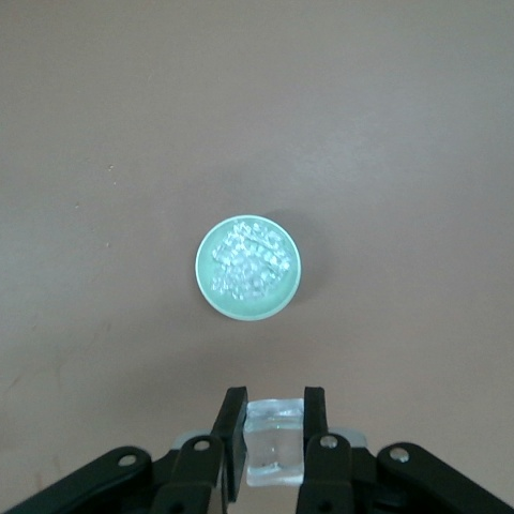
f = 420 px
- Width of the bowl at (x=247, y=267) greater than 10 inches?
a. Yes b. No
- b.
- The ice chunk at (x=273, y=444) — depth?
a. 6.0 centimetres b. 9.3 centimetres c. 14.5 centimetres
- c.
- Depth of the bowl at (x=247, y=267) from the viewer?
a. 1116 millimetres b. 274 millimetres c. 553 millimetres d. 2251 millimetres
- c.
